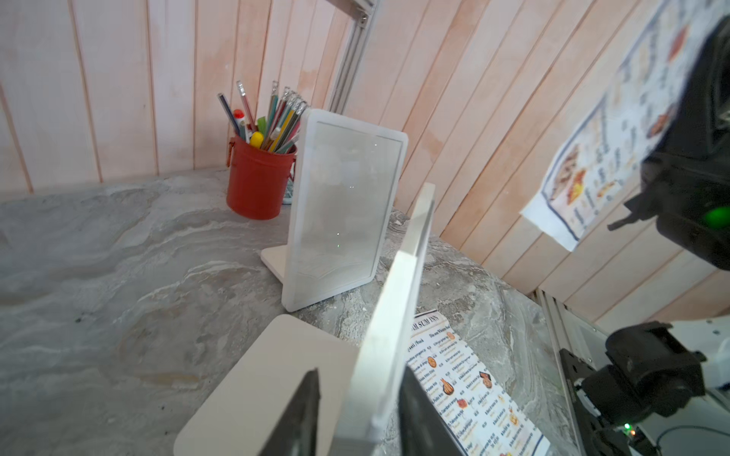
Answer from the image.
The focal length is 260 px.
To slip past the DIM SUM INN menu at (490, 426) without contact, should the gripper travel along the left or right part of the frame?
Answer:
Left
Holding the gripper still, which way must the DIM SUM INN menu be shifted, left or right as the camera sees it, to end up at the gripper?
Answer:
Left
